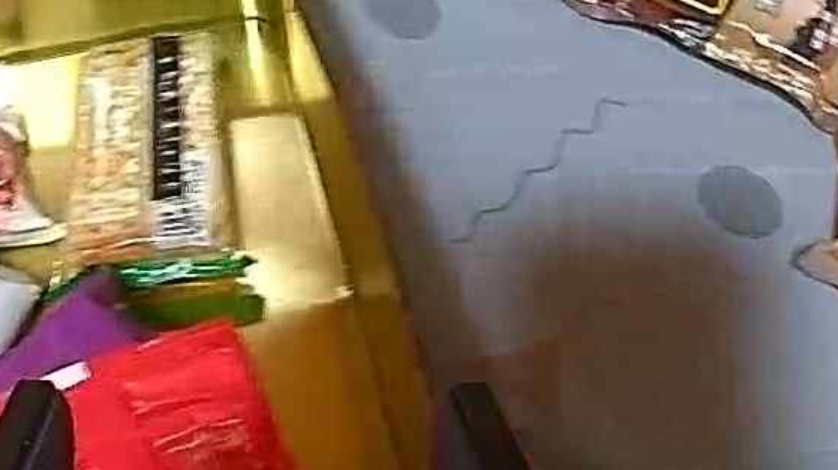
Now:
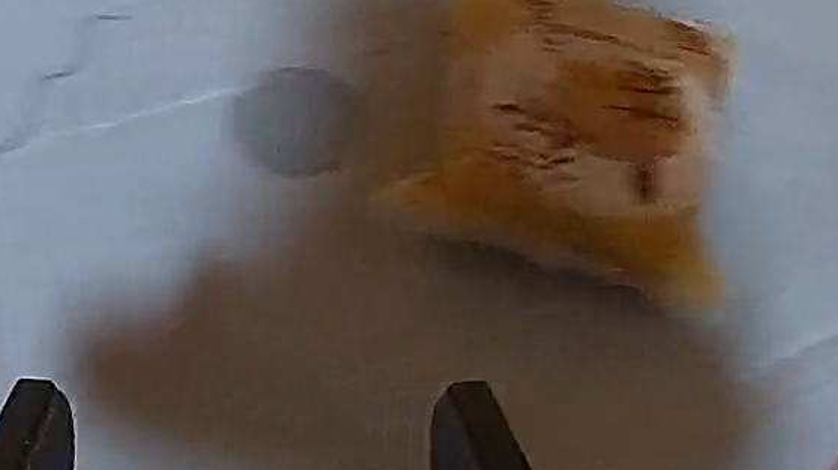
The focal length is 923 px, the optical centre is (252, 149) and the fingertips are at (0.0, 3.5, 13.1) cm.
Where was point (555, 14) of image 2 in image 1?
out of view
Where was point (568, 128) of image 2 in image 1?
out of view
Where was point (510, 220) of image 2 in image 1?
out of view
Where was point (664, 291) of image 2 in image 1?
out of view
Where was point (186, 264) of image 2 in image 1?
[670, 274]
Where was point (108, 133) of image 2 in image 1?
[613, 178]
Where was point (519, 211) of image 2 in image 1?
out of view
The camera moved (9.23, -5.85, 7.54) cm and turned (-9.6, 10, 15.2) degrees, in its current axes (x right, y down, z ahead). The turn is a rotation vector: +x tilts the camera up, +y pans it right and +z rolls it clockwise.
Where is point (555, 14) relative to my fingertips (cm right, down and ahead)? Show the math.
Match in image 1: out of view, so can't triangulate
Depth by eye ~ 20.2 cm
Right of the camera ~ 6.9 cm
Down from the camera ~ -3.1 cm
Offset = (right, down, depth) - fingertips = (6.9, -3.1, 20.2) - (0.0, 3.5, 13.1) = (6.9, -6.6, 7.1) cm
Would closing now pinch that exact spot? no
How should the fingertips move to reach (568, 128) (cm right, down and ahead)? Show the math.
Match in image 1: out of view, so can't triangulate
Depth by eye ~ 17.6 cm
Right of the camera ~ 6.3 cm
Down from the camera ~ -0.4 cm
Offset = (right, down, depth) - fingertips = (6.3, -0.4, 17.6) - (0.0, 3.5, 13.1) = (6.3, -3.9, 4.5) cm
Would closing now pinch that exact spot? no
